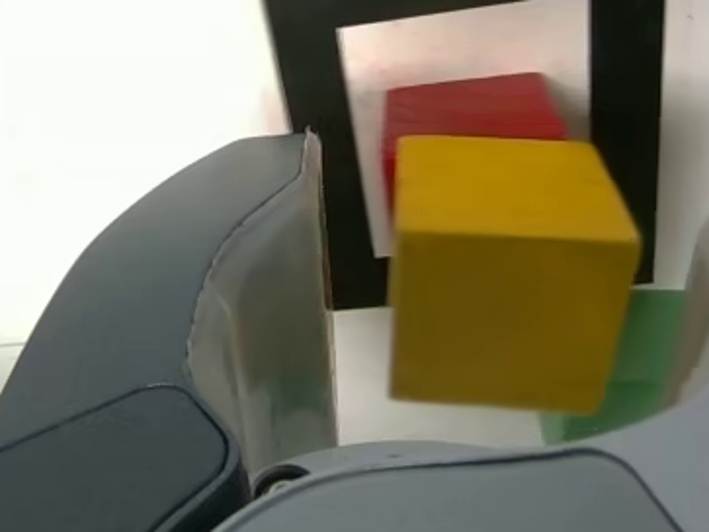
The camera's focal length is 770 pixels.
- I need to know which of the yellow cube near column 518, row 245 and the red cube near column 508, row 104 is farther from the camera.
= red cube
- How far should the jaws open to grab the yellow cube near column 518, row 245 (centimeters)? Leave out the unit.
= 4.0
